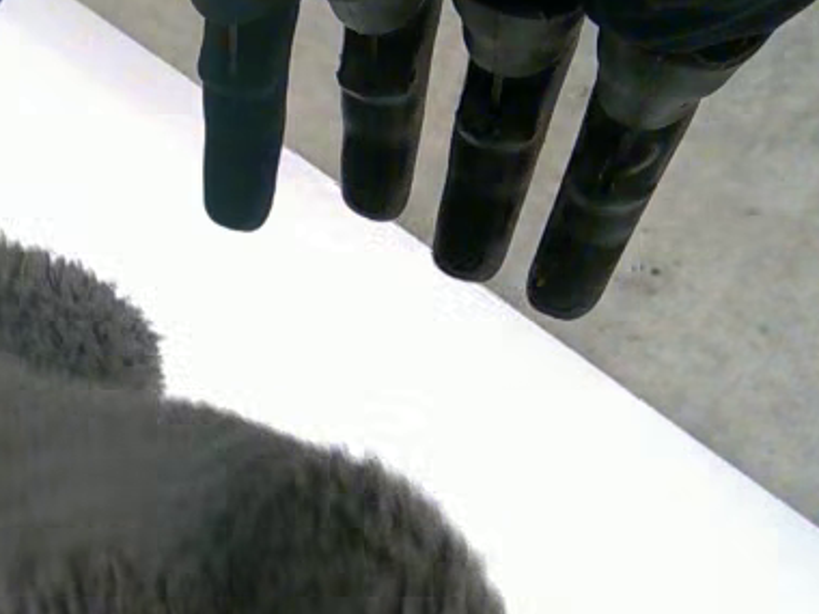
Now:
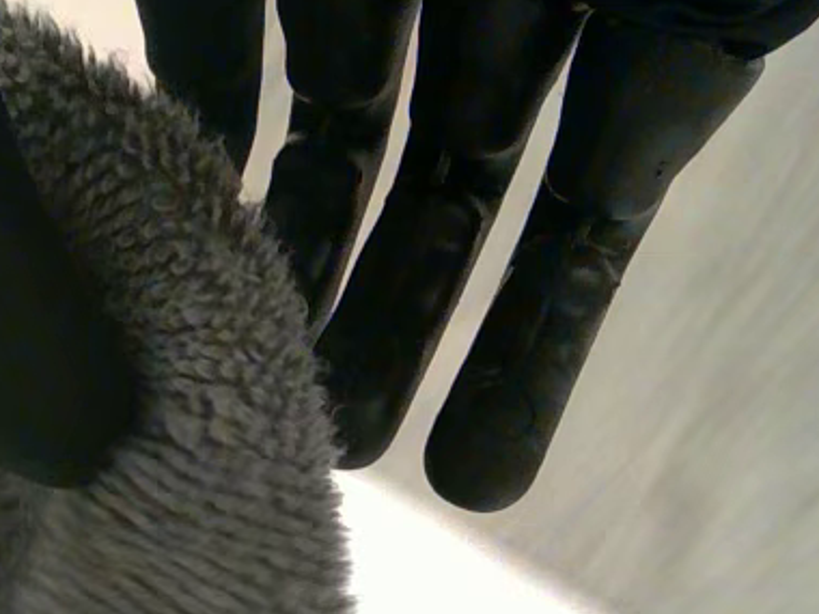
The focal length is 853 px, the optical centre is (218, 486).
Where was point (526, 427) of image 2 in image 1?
moved
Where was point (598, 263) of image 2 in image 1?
moved
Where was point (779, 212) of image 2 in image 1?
out of view
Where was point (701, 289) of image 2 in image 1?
out of view
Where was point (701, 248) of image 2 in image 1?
out of view
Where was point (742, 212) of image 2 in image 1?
out of view
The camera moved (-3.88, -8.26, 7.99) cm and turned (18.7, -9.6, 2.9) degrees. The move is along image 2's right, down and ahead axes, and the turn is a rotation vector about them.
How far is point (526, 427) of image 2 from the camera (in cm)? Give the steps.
In image 1: it moved, so can't triangulate
Depth by eye ≈ 11.6 cm
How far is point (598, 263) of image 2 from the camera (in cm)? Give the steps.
In image 1: it moved, so can't triangulate
Depth by eye ≈ 11.5 cm
